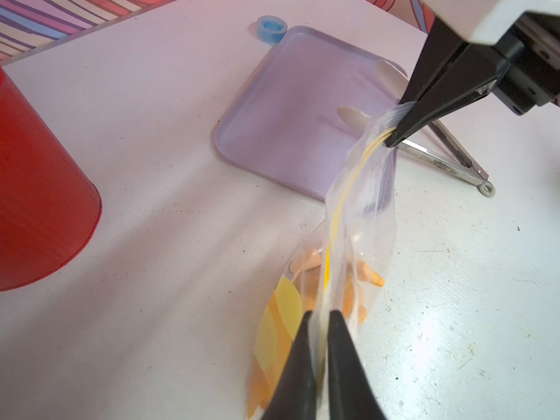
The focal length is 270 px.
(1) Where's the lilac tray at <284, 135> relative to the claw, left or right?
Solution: left
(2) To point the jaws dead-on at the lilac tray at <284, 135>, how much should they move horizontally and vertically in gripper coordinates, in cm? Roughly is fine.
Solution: 5 cm to the left, then 3 cm down
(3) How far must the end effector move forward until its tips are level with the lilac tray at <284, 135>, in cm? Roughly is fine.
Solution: around 28 cm
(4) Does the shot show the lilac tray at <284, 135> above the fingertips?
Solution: yes
